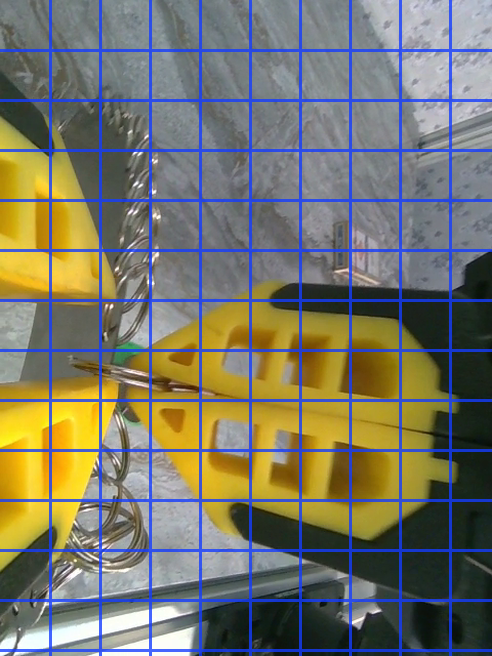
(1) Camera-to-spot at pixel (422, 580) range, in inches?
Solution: About 2.5 inches.
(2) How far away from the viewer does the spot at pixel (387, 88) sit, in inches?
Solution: About 24.2 inches.
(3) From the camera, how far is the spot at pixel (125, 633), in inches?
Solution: About 10.0 inches.
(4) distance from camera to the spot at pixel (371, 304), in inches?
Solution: About 3.0 inches.
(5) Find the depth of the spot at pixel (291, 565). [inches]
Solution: About 15.1 inches.
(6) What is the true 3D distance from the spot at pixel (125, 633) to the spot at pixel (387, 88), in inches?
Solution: About 29.1 inches.
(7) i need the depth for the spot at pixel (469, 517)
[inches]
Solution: About 2.6 inches.
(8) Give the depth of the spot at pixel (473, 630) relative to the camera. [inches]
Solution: About 3.3 inches.
